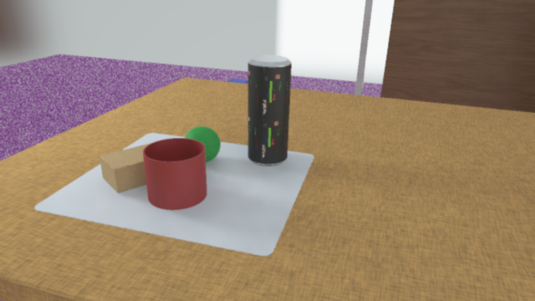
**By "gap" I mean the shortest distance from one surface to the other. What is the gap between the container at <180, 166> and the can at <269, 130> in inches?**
3.2

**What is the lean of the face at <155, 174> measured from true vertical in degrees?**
0

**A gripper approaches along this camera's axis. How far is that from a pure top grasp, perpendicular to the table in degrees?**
66

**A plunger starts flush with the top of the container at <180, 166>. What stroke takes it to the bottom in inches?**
1.9

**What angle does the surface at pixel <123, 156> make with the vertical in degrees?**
90

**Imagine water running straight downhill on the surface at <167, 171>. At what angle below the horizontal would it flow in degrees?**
90

